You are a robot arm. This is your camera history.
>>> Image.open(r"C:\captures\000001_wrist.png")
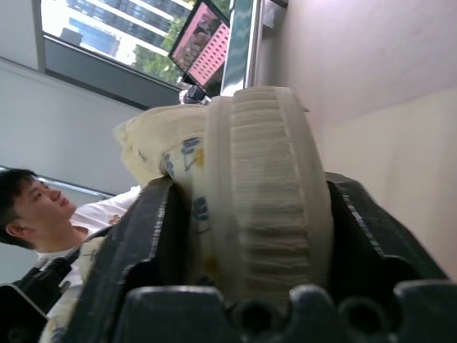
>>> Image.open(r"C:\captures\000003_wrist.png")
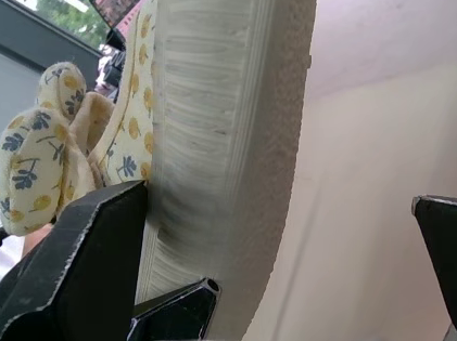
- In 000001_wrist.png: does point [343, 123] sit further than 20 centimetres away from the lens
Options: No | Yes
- Yes
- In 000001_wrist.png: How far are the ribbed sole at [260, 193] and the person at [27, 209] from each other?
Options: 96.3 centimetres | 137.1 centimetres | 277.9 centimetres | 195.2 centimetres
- 96.3 centimetres
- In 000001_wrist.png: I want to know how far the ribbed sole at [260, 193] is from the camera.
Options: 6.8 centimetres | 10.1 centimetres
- 6.8 centimetres
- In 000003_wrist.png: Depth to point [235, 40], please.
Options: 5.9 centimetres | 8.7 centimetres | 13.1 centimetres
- 8.7 centimetres
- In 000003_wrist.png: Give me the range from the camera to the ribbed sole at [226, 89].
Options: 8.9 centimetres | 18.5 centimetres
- 8.9 centimetres
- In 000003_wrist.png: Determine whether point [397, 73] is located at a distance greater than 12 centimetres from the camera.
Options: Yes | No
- Yes
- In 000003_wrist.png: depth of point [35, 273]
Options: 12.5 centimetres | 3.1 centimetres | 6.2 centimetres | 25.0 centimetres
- 6.2 centimetres
